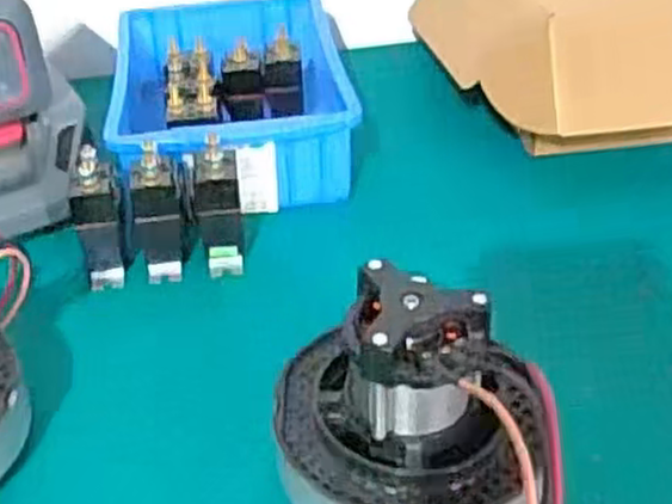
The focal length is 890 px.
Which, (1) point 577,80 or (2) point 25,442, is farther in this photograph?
(1) point 577,80

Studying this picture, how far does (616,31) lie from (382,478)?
1.249ft

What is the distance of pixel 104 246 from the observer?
588 millimetres

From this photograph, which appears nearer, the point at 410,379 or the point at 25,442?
the point at 410,379

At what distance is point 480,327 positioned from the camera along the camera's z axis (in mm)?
397

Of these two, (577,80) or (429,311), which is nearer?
(429,311)

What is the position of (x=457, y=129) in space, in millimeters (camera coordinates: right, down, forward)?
(96, -98, 727)

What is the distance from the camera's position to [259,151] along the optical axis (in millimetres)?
613

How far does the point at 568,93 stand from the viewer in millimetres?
629

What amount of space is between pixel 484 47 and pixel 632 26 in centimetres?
10.4

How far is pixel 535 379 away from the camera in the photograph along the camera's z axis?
346 millimetres

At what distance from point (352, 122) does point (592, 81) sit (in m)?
0.16

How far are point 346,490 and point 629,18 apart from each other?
0.41 m

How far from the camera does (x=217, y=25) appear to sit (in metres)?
0.78

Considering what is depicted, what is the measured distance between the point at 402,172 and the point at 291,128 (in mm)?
120

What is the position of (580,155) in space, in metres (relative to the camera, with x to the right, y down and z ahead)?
(0.179, -0.072, 0.686)

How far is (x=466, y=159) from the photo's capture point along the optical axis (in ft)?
2.30

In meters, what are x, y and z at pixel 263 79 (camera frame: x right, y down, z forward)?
(-0.057, -0.134, 0.688)

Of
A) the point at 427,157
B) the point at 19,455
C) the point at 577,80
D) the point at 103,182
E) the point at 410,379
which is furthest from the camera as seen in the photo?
the point at 427,157

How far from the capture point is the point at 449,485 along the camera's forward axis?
0.41 metres

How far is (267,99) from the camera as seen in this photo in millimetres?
692

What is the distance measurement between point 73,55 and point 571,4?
463mm

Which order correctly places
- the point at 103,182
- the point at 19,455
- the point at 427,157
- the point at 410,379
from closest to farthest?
the point at 410,379
the point at 19,455
the point at 103,182
the point at 427,157
